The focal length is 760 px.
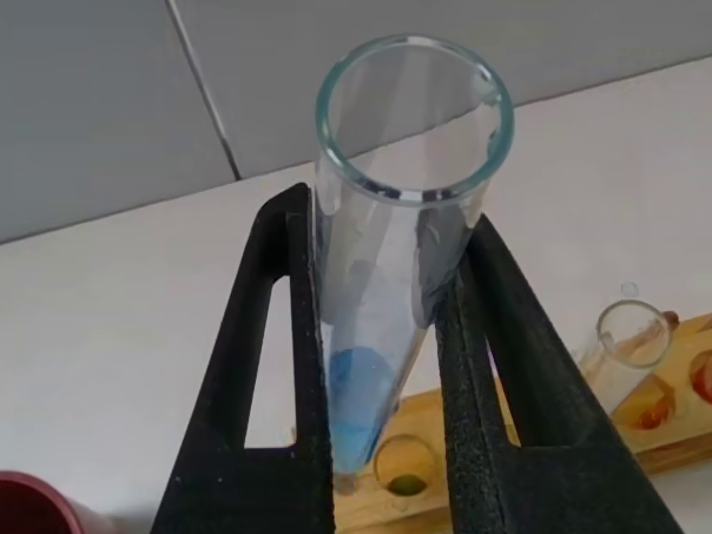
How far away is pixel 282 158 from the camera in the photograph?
445 mm

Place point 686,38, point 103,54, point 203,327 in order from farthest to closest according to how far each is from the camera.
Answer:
point 686,38
point 203,327
point 103,54

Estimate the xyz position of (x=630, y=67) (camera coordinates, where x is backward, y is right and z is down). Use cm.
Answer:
(-45.8, 16.2, -11.9)

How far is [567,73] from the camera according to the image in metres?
0.45

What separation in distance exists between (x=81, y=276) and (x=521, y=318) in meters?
0.38

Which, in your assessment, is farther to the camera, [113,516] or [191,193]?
[191,193]

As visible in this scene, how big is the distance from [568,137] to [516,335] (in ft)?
1.22

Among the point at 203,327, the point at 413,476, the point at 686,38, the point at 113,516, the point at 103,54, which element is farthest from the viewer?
the point at 686,38

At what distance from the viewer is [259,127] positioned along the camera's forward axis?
414mm

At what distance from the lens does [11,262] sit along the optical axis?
0.44m

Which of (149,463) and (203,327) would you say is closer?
(149,463)

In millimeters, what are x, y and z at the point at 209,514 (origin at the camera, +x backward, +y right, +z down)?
(-76, -15, 25)

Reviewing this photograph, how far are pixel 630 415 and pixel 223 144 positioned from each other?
9.92 inches

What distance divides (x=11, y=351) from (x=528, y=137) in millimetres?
321

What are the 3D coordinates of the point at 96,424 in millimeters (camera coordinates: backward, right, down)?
(-391, -136, 82)

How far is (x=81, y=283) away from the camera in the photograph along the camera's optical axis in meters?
0.43

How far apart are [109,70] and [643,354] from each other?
0.27m

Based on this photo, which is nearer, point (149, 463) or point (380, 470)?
point (380, 470)

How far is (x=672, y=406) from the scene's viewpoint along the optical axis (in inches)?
11.24

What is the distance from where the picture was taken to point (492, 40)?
1.315 ft

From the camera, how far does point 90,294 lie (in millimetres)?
428

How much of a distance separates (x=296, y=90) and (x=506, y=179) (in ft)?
0.43

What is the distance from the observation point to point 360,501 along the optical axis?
10.90 inches
